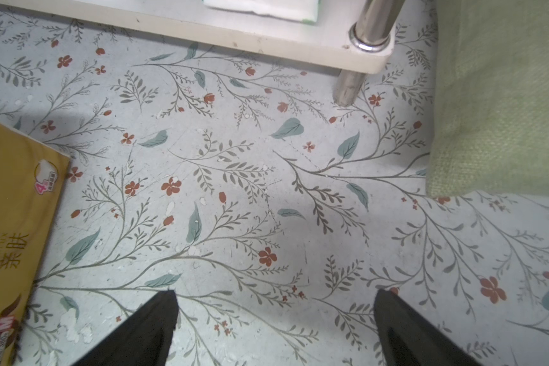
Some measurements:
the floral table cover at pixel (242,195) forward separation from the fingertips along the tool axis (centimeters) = 10.8
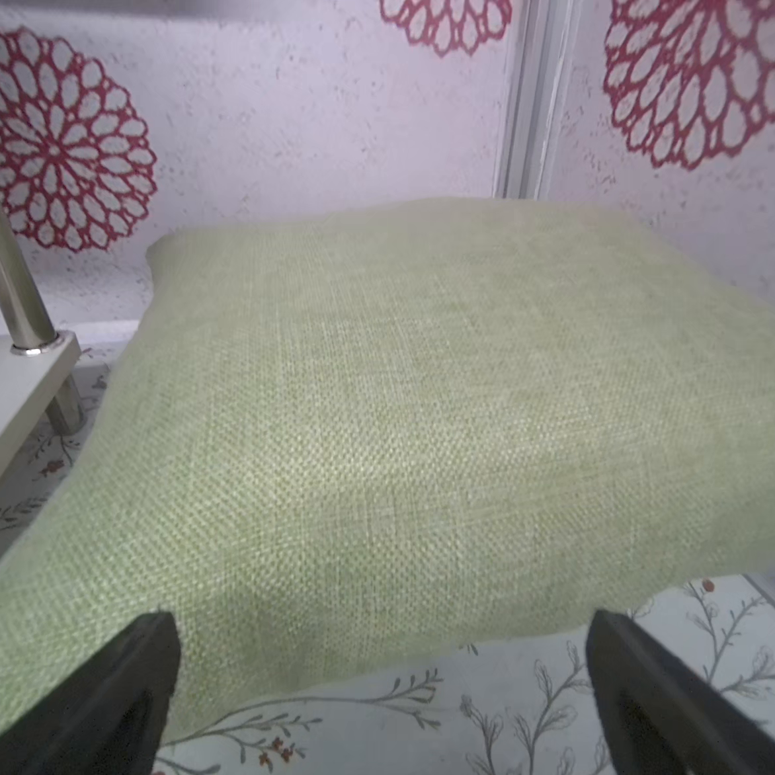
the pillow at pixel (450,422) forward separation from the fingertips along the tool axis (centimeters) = 7.0
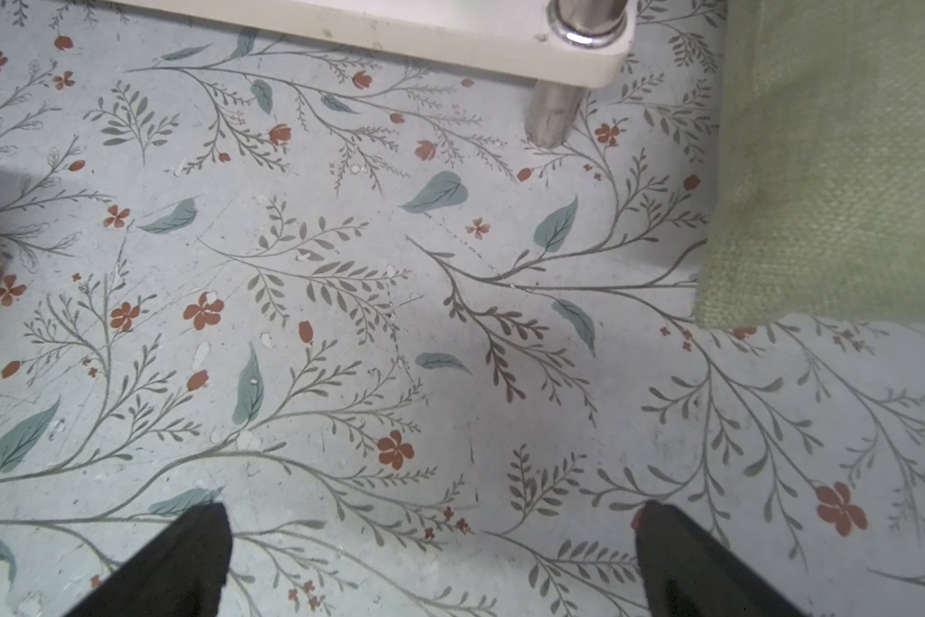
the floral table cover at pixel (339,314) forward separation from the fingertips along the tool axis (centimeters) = 11.5
